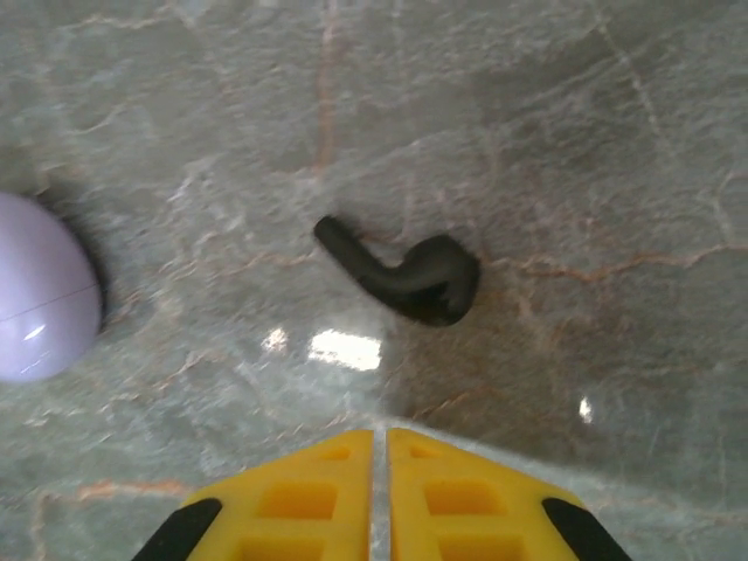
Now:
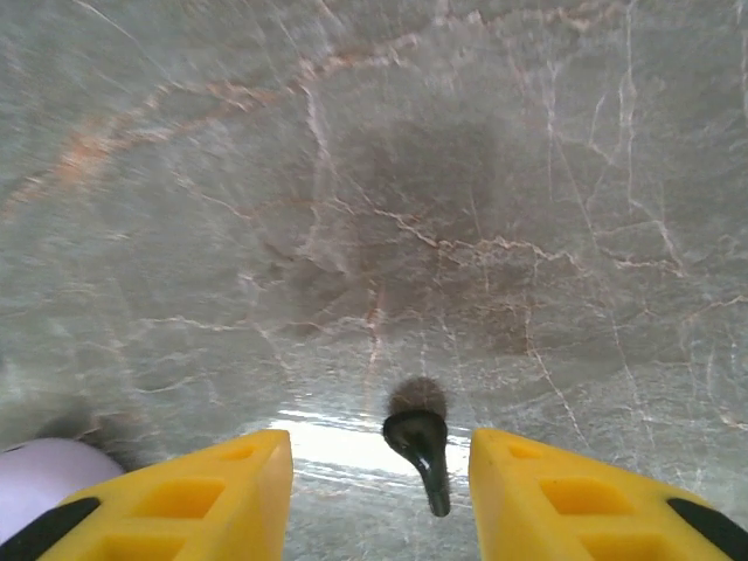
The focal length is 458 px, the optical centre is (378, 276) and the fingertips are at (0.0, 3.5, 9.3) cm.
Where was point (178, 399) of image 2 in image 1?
[114, 137]
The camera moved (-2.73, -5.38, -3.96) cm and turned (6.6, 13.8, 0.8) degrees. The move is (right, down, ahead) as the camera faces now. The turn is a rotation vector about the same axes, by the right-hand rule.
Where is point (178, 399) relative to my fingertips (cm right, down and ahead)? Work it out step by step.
In image 1: (114, 137)
Lens distortion: small
Without the rotation = (114, 137) rotated by (-6.6, -13.8, -0.8) degrees = (-50, 177)
Shift in x = -50 − 178 = -228 px
Pixels from centre = -50 − 378 = -428 px
Depth = (focal length × move right − pixels from centre × move ahead) ÷ shift = (458 × (-2.73) − (-428) × (-3.96)) ÷ (-228) = (-1250.34 − 1694.88) ÷ (-228) = -2945.22 ÷ (-228) = 12.9 cm
Right of the camera = (x − centre x) × depth ÷ focal length = (178 − 378) × 12.9 ÷ 458 = -5.6 cm
Down from the camera = (y − centre y) × depth ÷ focal length = (399 − 276) × 12.9 ÷ 458 = 3.5 cm
From the fingertips = (right, down, depth) − fingertips = (-5.6, 3.5, 12.9) − (0.0, 3.5, 9.3) = (-5.6, 0.0, 3.6) cm
Would the fingertips close on that exact spot? no
